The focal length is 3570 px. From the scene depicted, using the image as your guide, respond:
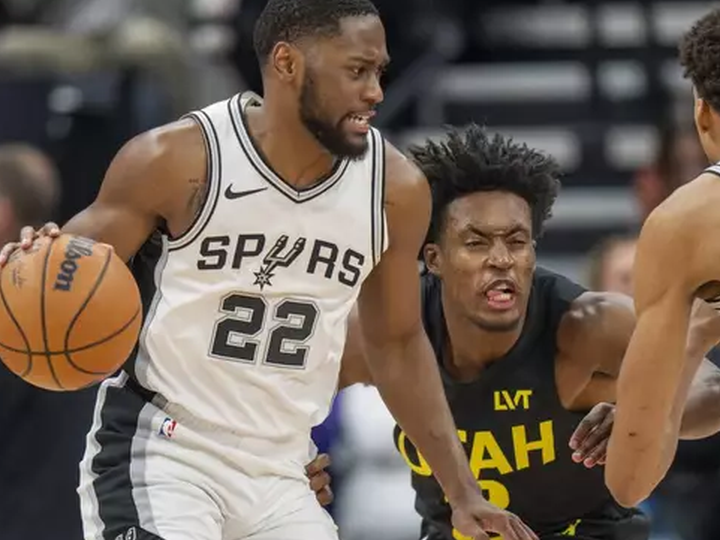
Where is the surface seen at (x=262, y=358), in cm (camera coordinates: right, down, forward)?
(-28, 25, 1021)

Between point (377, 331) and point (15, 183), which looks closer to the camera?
point (377, 331)

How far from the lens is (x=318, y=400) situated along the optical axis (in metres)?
10.5

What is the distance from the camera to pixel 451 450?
1075cm

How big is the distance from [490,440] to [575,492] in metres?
0.32

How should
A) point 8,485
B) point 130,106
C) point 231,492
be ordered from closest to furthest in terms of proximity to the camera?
1. point 231,492
2. point 8,485
3. point 130,106

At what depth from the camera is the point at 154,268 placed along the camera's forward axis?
1032cm

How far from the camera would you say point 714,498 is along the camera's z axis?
53.2 ft

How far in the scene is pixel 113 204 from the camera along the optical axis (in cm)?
1000

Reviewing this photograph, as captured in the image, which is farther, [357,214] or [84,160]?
[84,160]

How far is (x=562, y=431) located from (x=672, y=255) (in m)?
2.38

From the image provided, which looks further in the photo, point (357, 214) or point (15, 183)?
point (15, 183)

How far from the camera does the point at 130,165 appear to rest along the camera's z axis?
10010 mm

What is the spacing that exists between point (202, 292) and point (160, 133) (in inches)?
18.5

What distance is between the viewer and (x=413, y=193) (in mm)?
10577

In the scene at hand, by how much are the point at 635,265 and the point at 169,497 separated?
150cm

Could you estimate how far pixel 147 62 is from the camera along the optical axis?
21301 millimetres

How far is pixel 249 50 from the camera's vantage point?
20574 mm

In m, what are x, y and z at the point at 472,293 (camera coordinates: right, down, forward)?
(0.35, 0.08, 11.19)

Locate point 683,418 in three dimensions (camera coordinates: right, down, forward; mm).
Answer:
(986, 452, 10886)

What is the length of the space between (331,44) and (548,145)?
462 inches

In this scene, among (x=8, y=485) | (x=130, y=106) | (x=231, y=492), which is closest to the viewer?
(x=231, y=492)

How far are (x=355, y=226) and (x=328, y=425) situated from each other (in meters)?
7.32
